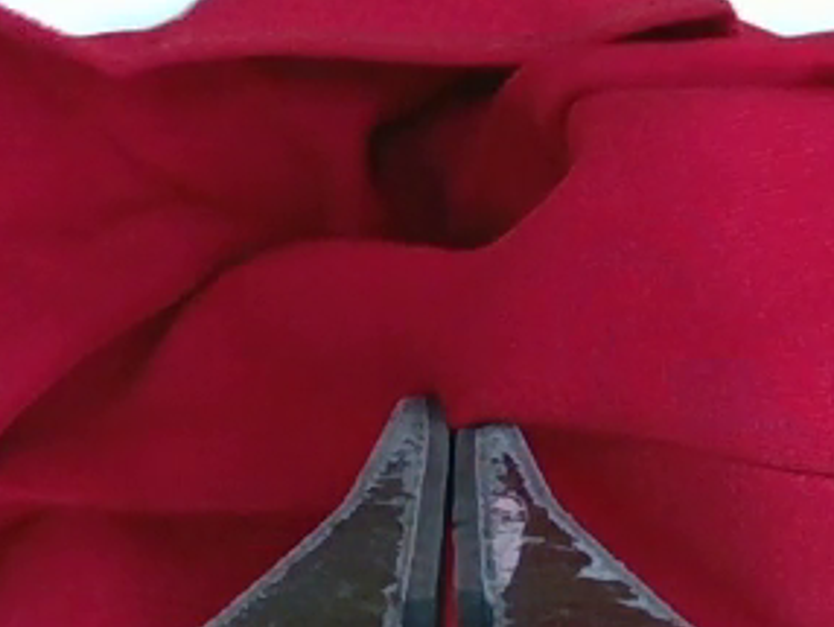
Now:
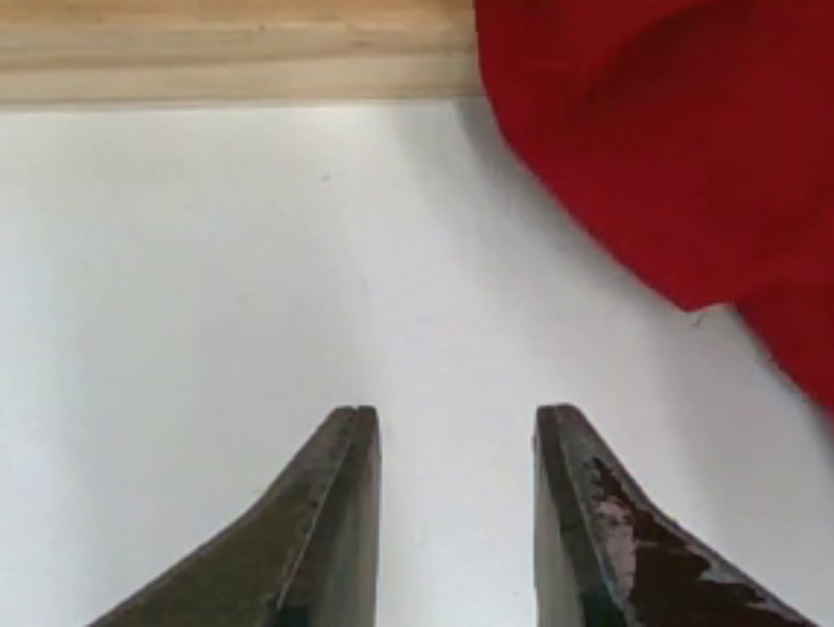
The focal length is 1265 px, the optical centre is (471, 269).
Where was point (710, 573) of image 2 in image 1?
on the gripper
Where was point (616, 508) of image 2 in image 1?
on the gripper
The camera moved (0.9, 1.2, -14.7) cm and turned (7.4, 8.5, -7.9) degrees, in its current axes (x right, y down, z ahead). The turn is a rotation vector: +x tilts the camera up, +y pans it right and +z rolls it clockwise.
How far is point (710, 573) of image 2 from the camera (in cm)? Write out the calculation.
Match in image 1: it moves with the camera, so can't triangulate
Depth by eye ~ 9.3 cm
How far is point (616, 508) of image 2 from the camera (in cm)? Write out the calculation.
Match in image 1: it moves with the camera, so can't triangulate
Depth by eye ~ 10.7 cm
